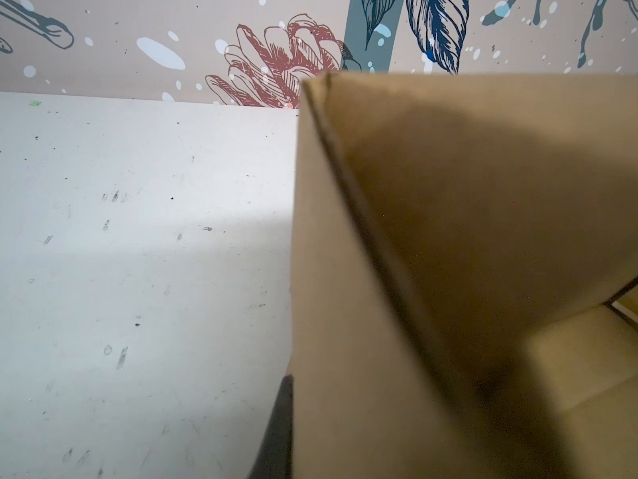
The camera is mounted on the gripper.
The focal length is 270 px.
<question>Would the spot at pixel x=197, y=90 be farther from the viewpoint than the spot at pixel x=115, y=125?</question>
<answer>Yes</answer>
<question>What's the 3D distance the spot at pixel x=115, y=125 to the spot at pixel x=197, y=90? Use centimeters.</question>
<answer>About 14.8 cm</answer>
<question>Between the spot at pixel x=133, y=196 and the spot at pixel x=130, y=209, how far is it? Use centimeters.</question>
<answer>About 1.7 cm</answer>
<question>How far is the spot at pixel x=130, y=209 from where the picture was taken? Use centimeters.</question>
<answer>About 23.6 cm</answer>
